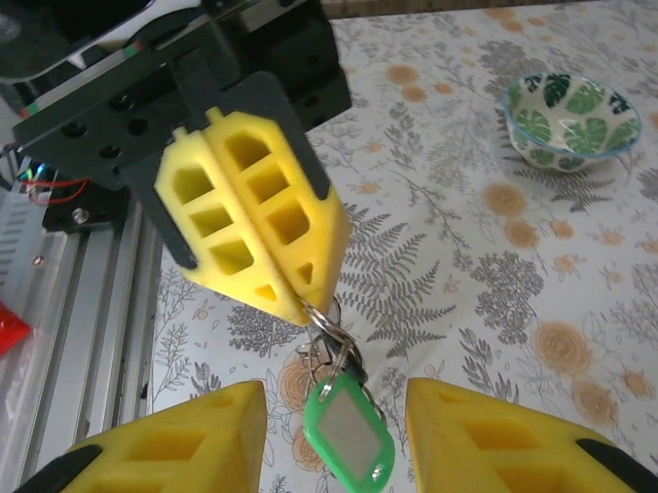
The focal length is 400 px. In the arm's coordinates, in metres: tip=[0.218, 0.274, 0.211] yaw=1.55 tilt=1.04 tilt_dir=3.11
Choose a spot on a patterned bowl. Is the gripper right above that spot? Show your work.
Patterned bowl: pixel (570, 122)
Spot straight below the gripper: (327, 476)
Error right in the image ≈ 0.256 m
Error up in the image ≈ 0.319 m
Image right, in the arm's axes = (cos(yaw), sin(yaw)) = (cos(1.55), sin(1.55)) = (0.021, 1.000)
Image up, in the arm's axes = (-sin(yaw), cos(yaw)) = (-1.000, 0.021)
Move = error right × image right + error up × image up = 0.256 × (0.021, 1.000) + 0.319 × (-1.000, 0.021) = (-0.314, 0.263) m
Goal = tip + move = (0.218, 0.274) + (-0.314, 0.263) = (-0.096, 0.537) m
Distance to move = √((-0.314)² + 0.263²) = 0.410 m
Lined up (within 0.02 m)? 0.410 ≥ 0.02, so no
